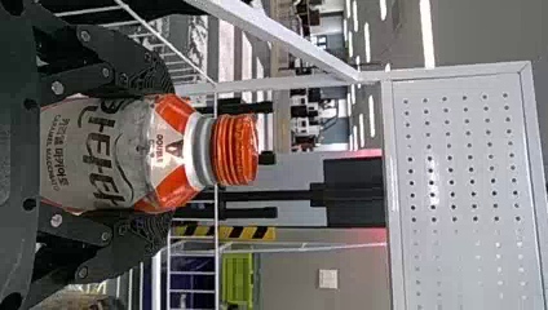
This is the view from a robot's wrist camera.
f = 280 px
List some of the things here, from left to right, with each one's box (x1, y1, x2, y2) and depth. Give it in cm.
white metal shelf rack: [176, 0, 548, 310], 36.0 cm
green plastic crate: [222, 253, 253, 309], 170.4 cm

